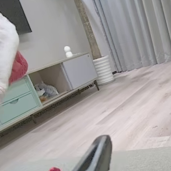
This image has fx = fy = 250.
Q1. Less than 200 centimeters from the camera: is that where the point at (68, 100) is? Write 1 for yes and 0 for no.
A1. 0

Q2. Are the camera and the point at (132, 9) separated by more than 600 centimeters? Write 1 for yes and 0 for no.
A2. 0

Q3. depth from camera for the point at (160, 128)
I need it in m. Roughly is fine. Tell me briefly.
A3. The distance from the camera to the point at (160, 128) is 1.42 meters.

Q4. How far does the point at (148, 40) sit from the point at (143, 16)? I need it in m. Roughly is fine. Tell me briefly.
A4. The point at (148, 40) lies at a distance from the point at (143, 16) of about 0.34 meters.

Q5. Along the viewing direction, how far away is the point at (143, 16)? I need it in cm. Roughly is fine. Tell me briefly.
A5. In this image, the depth of the point at (143, 16) is roughly 363 centimeters.

